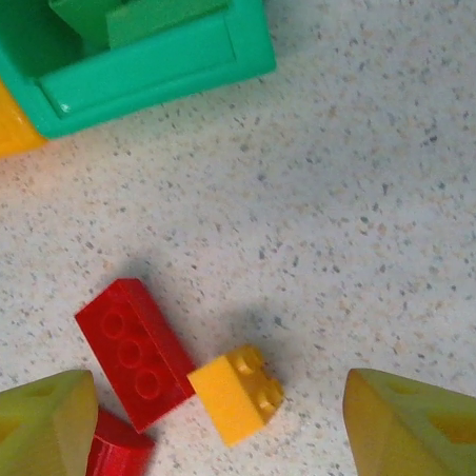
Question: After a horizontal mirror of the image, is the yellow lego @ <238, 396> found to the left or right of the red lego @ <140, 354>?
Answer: Left

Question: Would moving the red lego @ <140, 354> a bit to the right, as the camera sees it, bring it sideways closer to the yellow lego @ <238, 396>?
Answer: Yes

